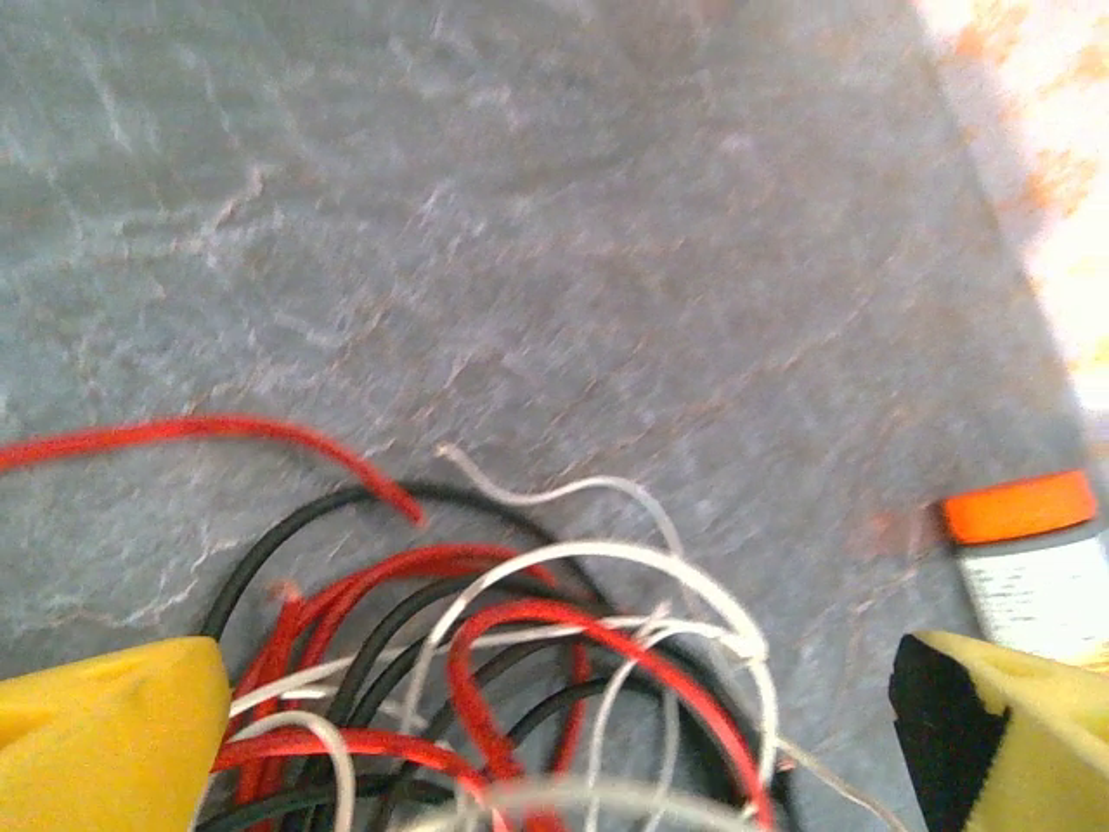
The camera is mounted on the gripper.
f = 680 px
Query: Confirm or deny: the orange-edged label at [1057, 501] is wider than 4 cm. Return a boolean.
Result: False
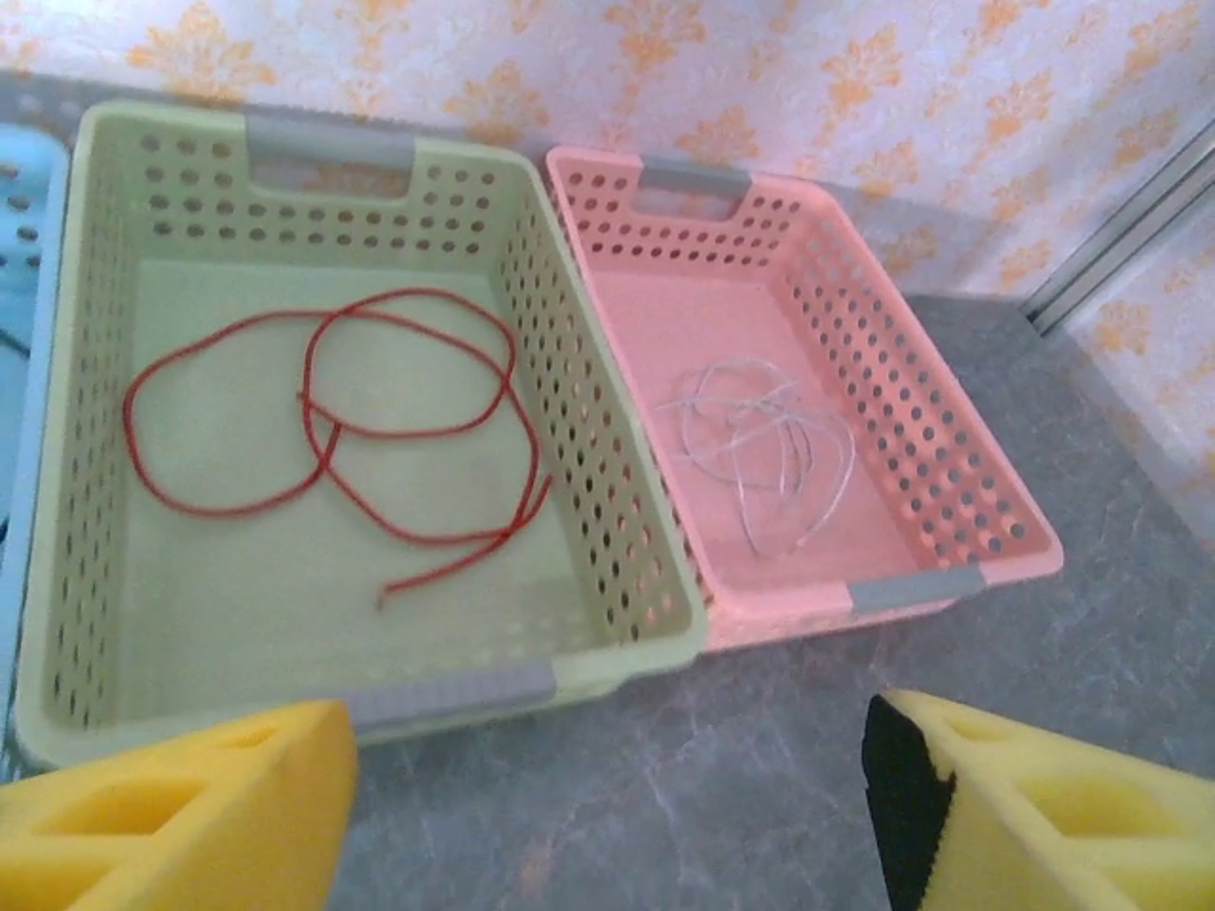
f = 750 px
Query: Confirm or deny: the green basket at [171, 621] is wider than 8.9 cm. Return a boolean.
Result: True
